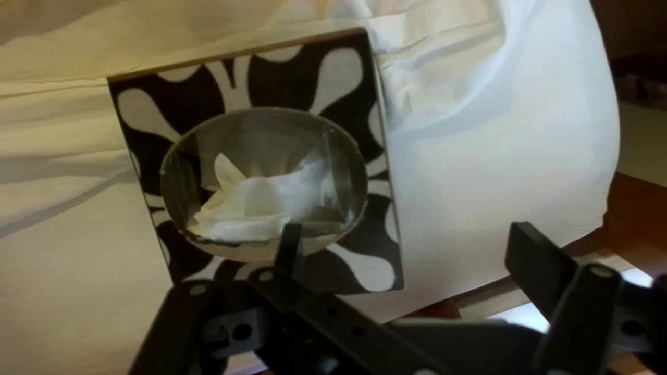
Looking at this photo, is point [403, 105] or point [116, 186] farther from where the picture was taken? Tell me briefly.

Ranking point [403, 105] and point [116, 186] by depth, the farther comes out as point [116, 186].

Give the depth of point [605, 314] relative to the camera. [cm] Tell me briefly.

Measured from the camera, point [605, 314] is 8.9 centimetres away.

How far does point [403, 105] sit from point [4, 130]? [cm] Tell me briefly.

As the crow flies, point [4, 130] to point [403, 105] is 30.2 centimetres.

Tell me the distance from the viewpoint to point [241, 233]. [cm] Tell me briefly.

Point [241, 233] sits 16.7 centimetres from the camera.

Is point [4, 130] less than 60 centimetres from the camera?

yes

Give the 3D distance separating point [241, 233] and point [396, 23]. [cm] Tell me briefly.

A string stretched from point [241, 233] to point [396, 23] would measure 17.0 centimetres.

